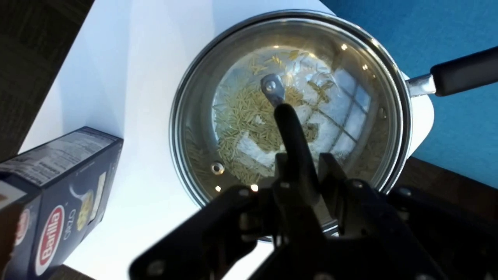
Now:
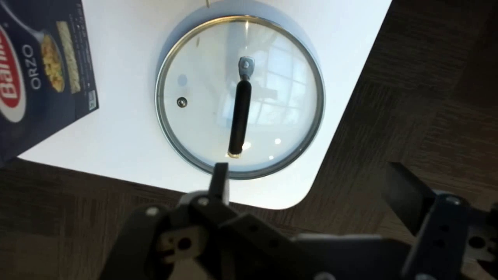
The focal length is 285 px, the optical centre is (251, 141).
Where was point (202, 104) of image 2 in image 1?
hidden
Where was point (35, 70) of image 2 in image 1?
[70, 226]
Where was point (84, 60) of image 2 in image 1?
[106, 192]
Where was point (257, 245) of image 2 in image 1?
on the gripper
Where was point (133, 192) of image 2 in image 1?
hidden
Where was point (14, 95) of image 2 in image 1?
[49, 254]
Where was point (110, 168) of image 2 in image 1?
[90, 266]
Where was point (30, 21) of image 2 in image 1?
[82, 189]
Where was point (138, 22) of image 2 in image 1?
[161, 173]
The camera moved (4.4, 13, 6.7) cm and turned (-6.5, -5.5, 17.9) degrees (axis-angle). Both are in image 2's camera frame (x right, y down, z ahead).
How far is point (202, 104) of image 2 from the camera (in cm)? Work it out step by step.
Same point in image 1: hidden, so can't triangulate
Depth by eye ≈ 28.9 cm
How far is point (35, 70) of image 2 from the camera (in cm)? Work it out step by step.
Same point in image 1: (70, 226)
Lens distortion: small
Corrected for the turn = (70, 226) rotated by (6.5, 5.5, -17.9) degrees = (138, 232)
Parallax in y = 232 - 70 = 162 px
Pixels from centre = 232 - 141 = 91 px
Depth = (focal length × move down - pixels from centre × move ahead) / parallax = (285 × 13 - 91 × 6.7) / 162 = (3705 - 609.7) / 162 = 3095.3 / 162 = 19.1 cm
